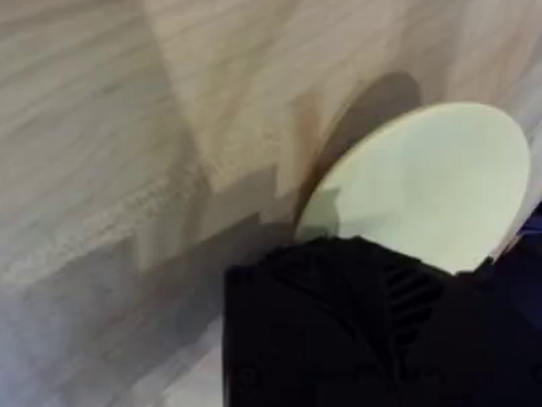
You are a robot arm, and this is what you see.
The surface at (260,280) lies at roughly 6.3 in from the camera.
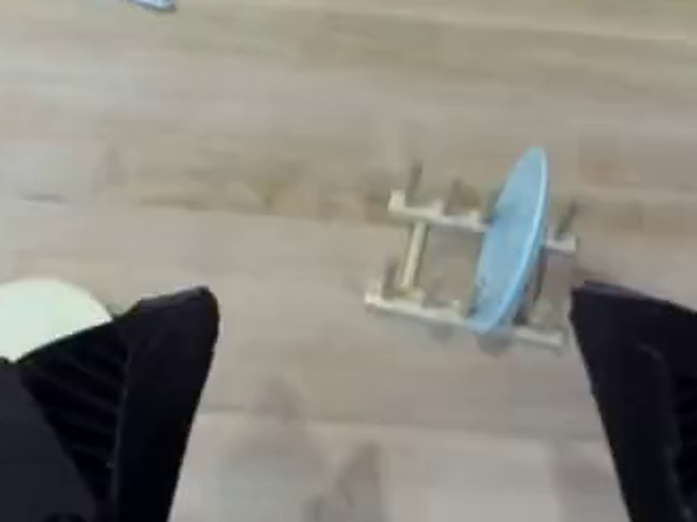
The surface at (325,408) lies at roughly 18.9 in from the camera.
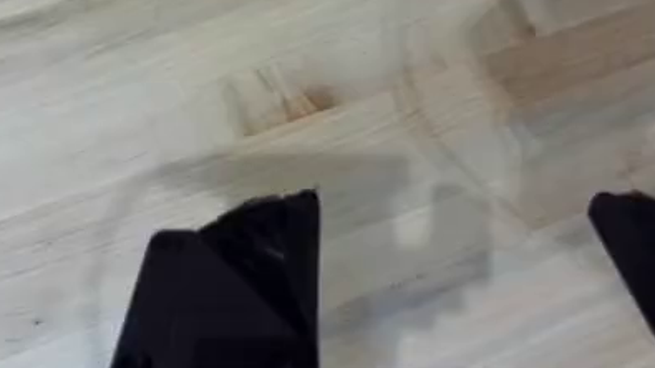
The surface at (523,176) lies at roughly 18.1 in from the camera.
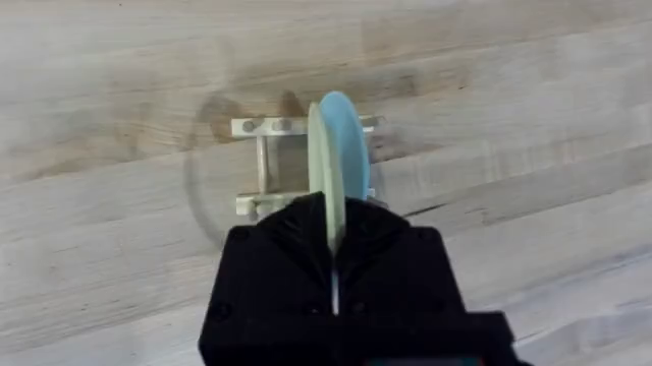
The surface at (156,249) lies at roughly 12.8 in from the camera.
